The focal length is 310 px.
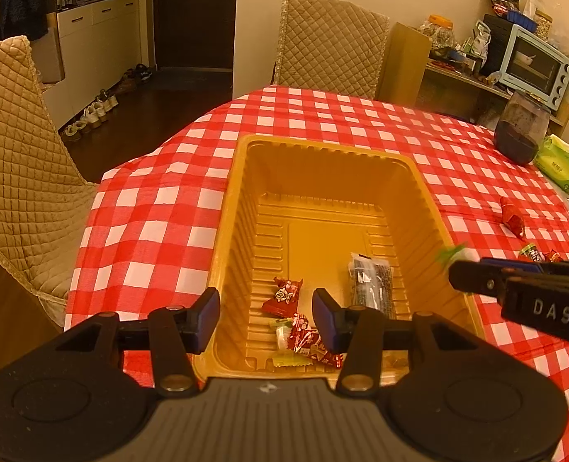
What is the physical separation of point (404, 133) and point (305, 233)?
354mm

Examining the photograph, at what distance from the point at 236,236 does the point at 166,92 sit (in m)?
2.620

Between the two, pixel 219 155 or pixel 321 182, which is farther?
pixel 219 155

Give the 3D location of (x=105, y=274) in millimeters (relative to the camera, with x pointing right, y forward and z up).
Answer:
(-188, 284, -48)

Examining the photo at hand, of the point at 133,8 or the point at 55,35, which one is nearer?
the point at 55,35

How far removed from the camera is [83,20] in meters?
1.449

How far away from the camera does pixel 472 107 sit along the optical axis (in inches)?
52.67

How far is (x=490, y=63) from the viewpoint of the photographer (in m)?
1.003

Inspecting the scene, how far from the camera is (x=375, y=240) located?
341mm

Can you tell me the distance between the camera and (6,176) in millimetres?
494

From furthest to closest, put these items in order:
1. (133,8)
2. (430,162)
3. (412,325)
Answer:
(133,8)
(430,162)
(412,325)

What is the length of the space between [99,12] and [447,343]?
2.705 meters

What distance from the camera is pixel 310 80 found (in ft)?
3.724

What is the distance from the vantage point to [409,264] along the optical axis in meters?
0.303

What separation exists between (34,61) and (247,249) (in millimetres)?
2228

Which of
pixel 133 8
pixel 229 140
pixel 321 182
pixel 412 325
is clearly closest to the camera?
pixel 412 325

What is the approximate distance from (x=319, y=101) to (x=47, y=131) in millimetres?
714

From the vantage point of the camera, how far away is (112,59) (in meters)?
2.015

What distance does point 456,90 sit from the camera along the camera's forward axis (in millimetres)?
1300

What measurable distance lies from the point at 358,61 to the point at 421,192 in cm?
100.6

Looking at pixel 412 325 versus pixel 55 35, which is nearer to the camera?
pixel 412 325

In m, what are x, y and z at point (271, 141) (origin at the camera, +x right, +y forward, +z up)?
(-0.014, 0.336, 0.100)

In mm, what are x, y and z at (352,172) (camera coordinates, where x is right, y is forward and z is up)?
(82, 359, 70)
